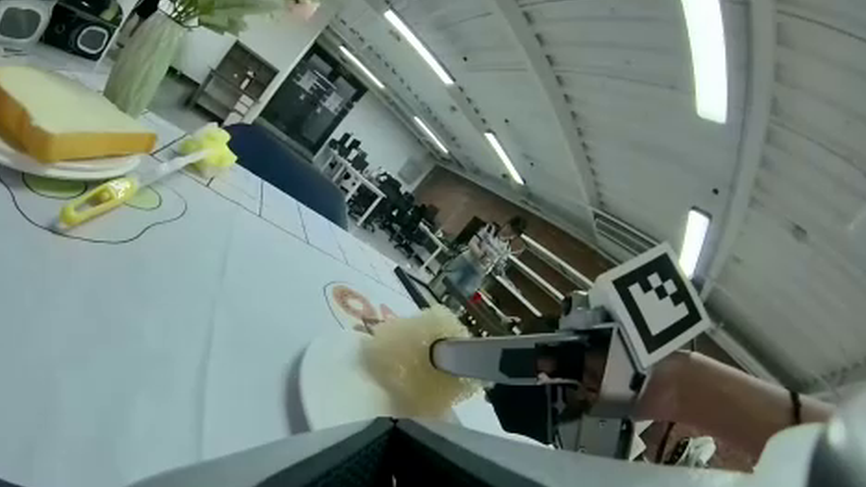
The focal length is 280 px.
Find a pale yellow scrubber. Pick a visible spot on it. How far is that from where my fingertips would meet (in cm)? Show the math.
Where the fingertips would meet: at (411, 411), depth: about 11.0 cm
Pale yellow scrubber: at (398, 363), depth: about 21.8 cm
Ahead = object depth - fingertip depth = 21.8 - 11.0 = 10.8 cm
Right of the fingertips: about -0.3 cm
Down from the fingertips: about 1.2 cm
Total distance = sqrt(ahead^2 + right^2 + down^2) = sqrt(10.8^2 + (-0.3)^2 + 1.2^2) = 10.9 cm
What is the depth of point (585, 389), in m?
0.164
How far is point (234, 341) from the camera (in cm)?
14.7
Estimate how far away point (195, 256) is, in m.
0.175
